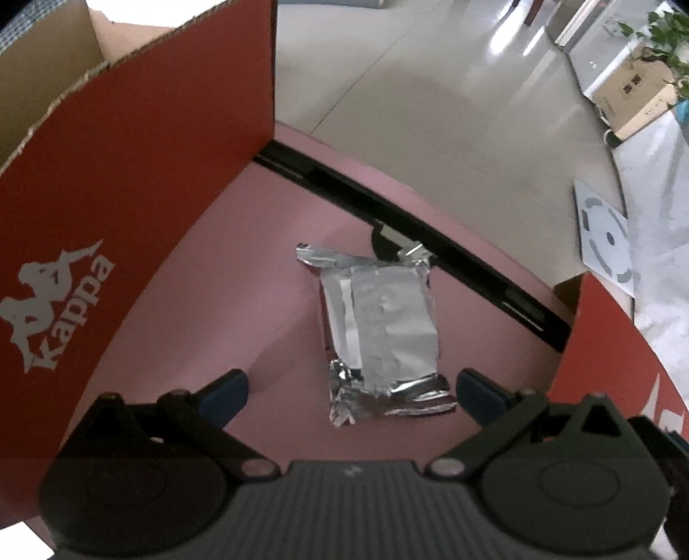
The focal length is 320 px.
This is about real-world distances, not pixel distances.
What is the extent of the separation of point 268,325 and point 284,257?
3.8cm

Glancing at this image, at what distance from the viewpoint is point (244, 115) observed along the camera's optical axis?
150mm

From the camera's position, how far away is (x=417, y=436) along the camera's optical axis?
15.6 cm

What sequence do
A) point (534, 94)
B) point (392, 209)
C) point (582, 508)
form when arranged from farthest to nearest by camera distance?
point (534, 94), point (392, 209), point (582, 508)

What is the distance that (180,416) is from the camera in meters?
0.076

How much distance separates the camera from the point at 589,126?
786 mm

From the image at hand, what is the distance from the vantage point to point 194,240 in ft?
0.538

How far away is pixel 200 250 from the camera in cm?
16.3

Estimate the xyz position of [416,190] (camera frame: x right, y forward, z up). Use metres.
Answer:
(0.111, 0.525, 0.182)

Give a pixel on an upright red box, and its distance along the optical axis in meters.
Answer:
(129, 181), 0.103 meters

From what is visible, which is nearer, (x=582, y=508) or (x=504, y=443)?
(x=582, y=508)

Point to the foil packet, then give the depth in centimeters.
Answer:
(379, 331), 13.8 centimeters

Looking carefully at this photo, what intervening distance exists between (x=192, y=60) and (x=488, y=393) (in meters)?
0.172

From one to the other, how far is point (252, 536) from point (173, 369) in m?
0.128

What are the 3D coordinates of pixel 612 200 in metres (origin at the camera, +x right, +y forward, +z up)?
(0.756, 0.672, 0.277)

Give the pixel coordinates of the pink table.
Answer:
(206, 293)

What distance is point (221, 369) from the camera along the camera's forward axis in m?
0.148

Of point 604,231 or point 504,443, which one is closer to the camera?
point 504,443

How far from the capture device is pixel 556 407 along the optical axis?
0.081 m
